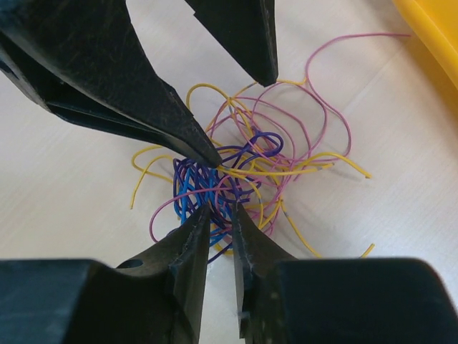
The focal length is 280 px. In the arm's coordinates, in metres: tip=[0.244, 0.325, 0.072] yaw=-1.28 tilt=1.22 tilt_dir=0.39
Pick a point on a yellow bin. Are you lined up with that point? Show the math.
Yellow bin: at (433, 18)
Going straight down, the gripper lands at: (228, 216)
Error right in the image ≈ 0.124 m
Error up in the image ≈ 0.104 m
Image right, in the arm's axes = (cos(yaw), sin(yaw)) = (cos(-1.28), sin(-1.28)) = (0.287, -0.958)
Image up, in the arm's axes = (-sin(yaw), cos(yaw)) = (0.958, 0.287)
Move = error right × image right + error up × image up = 0.124 × (0.287, -0.958) + 0.104 × (0.958, 0.287) = (0.135, -0.089) m
Goal = tip + move = (0.244, 0.325) + (0.135, -0.089) = (0.379, 0.236) m
Distance to move = √(0.135² + (-0.089)²) = 0.162 m
Lined up (within 0.02 m)? 0.162 ≥ 0.02, so no
